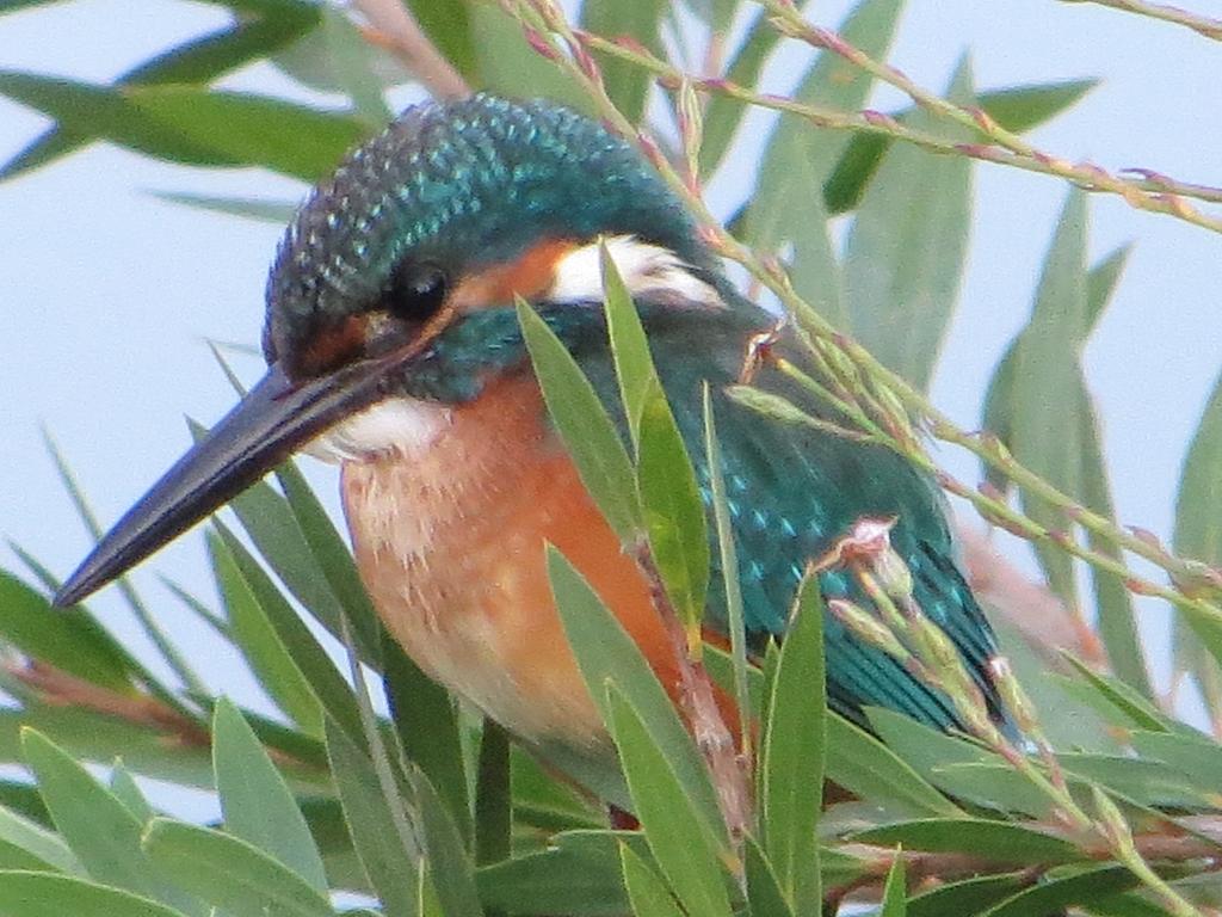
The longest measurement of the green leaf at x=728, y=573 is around 35 mm.
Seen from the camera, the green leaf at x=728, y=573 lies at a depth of 319 mm.
